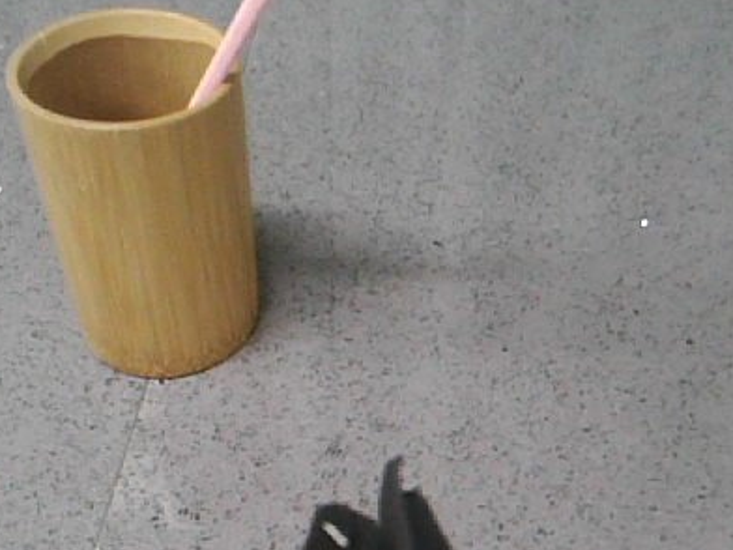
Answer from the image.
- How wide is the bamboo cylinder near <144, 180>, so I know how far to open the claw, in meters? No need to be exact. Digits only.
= 0.08
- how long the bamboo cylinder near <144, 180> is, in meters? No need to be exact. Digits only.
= 0.15
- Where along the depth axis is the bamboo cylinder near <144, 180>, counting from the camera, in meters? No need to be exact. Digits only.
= 0.32
